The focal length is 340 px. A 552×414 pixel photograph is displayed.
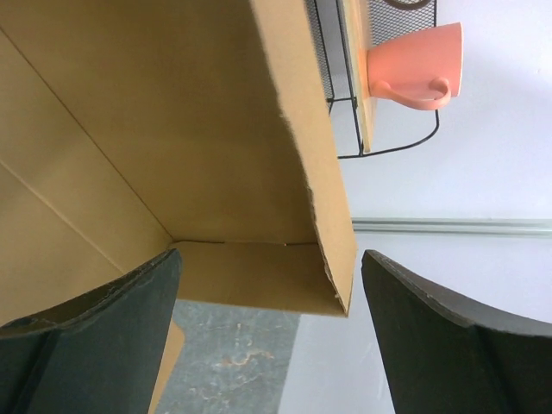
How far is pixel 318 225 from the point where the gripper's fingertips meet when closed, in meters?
0.03

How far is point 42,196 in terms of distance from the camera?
0.22 m

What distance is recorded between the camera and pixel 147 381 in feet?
0.36

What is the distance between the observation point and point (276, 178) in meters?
0.22

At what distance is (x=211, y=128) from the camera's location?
0.666 ft

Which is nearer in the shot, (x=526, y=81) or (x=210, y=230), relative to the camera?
(x=210, y=230)

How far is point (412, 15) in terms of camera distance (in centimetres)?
44.0

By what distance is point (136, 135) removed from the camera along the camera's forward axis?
229 millimetres

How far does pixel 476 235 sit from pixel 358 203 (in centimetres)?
26.7

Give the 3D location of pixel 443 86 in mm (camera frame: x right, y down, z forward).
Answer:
(190, -136, 375)

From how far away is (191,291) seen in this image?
281 mm

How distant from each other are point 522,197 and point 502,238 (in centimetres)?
10.1

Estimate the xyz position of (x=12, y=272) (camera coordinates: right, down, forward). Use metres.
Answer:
(-0.157, 0.039, 0.200)

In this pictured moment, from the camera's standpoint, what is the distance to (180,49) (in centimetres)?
16.6

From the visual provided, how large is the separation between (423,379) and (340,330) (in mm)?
635

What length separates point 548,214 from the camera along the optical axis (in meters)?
0.69

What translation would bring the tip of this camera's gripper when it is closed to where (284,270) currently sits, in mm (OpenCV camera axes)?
(9, 28, 117)

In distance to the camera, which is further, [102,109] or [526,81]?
[526,81]

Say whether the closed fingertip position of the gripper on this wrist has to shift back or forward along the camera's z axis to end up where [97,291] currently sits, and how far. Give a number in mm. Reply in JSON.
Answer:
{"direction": "back", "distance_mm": 54}

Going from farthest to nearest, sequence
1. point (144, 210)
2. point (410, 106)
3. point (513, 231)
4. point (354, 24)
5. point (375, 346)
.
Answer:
point (513, 231) > point (375, 346) > point (410, 106) > point (354, 24) > point (144, 210)

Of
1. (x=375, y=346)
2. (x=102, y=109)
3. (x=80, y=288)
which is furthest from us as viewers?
(x=375, y=346)

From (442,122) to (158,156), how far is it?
53.9 cm

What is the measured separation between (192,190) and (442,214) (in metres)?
0.68

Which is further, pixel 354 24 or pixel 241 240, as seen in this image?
pixel 354 24

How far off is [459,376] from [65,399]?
0.269ft

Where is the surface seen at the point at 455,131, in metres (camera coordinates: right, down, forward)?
(0.328, -0.138, 0.605)

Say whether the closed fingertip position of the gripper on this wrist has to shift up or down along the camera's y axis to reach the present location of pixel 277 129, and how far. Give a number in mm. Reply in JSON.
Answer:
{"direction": "up", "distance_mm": 65}
